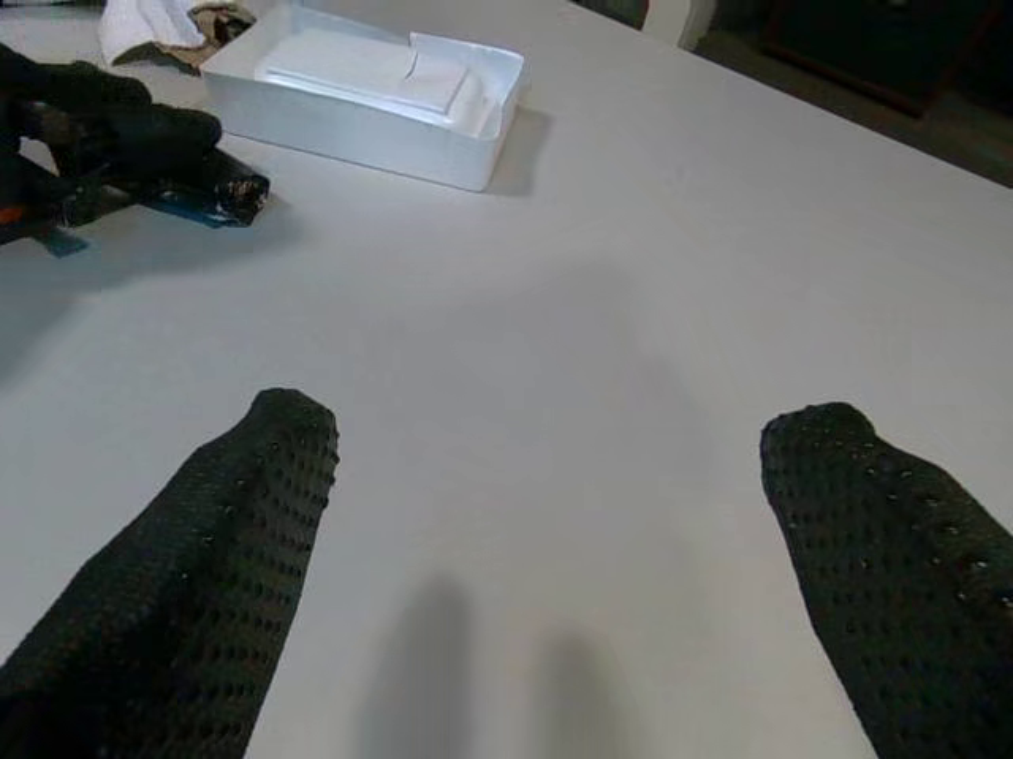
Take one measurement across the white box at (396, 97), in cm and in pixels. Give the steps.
Physical size ≈ 15.2 cm
Edges: (214, 55), (508, 124)
Size in pixels = √((508 − 214)² + (124 − 55)²) = 302 px
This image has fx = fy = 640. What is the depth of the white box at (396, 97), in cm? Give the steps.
Depth = focal length × physical size / size in pixels = 640 × 15.2 / 302 = 32.2 cm
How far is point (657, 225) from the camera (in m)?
0.34
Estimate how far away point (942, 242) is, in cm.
38.3
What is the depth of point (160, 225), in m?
0.27
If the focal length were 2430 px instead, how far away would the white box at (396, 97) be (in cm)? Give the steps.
Depth = focal length × physical size / size in pixels = 2430 × 15.2 / 302 = 122.3 cm
